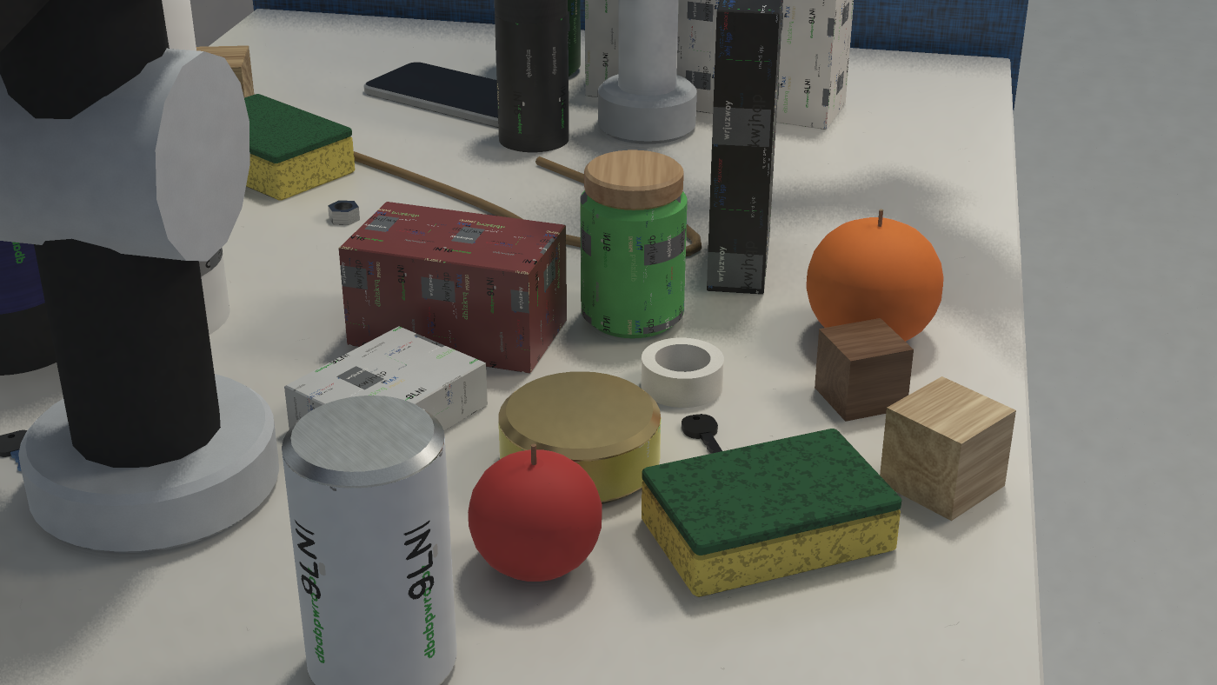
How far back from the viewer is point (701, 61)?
1.281 metres

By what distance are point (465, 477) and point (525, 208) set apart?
0.342 meters

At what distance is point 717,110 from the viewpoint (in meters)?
0.964

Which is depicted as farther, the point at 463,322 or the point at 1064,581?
the point at 1064,581

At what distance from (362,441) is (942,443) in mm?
304

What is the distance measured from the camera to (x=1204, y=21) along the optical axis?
168.95 inches

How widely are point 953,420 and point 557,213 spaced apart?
41.0 centimetres

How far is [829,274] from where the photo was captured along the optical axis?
928 mm

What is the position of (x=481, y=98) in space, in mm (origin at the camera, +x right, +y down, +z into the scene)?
(-104, -200, 1305)

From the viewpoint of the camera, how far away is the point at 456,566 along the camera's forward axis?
0.771m

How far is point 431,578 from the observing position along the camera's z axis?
2.172 ft

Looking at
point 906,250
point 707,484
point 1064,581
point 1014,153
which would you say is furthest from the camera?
point 1064,581

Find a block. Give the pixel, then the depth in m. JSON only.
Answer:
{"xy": [862, 368], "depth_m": 0.874}

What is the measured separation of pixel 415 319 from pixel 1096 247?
2.384 meters

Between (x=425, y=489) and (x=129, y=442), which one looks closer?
(x=425, y=489)

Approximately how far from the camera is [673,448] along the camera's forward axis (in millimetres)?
863

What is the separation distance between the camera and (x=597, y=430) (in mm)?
813

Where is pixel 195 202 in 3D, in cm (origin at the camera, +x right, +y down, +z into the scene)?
(-18.8, -6.3, 72.4)
